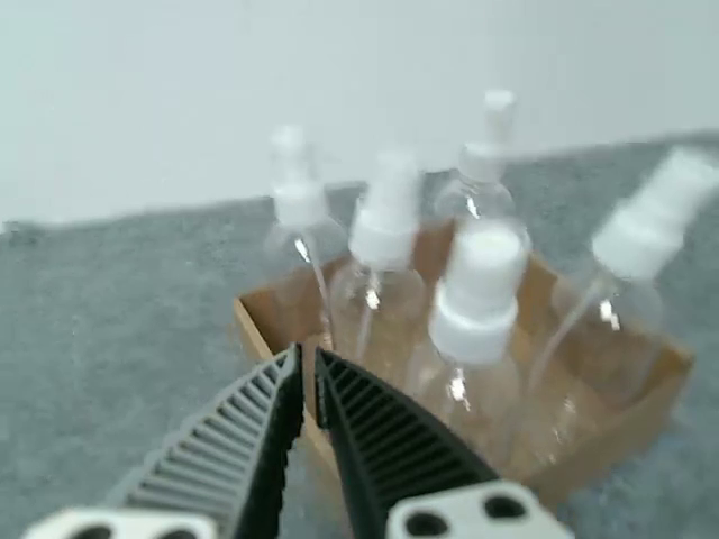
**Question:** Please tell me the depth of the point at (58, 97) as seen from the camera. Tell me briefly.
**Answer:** The point at (58, 97) appears at a camera distance of 40.6 centimeters.

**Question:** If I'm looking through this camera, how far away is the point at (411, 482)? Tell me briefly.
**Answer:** Measured from the camera, the point at (411, 482) is 8.4 centimeters away.

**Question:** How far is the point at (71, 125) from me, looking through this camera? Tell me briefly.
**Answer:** The distance from the camera to the point at (71, 125) is 42.4 centimeters.

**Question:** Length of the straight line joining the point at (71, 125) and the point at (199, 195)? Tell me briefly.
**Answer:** The distance from the point at (71, 125) to the point at (199, 195) is 12.0 centimeters.

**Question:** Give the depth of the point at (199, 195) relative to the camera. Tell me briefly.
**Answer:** Relative to the camera, the point at (199, 195) sits at a depth of 49.4 centimeters.

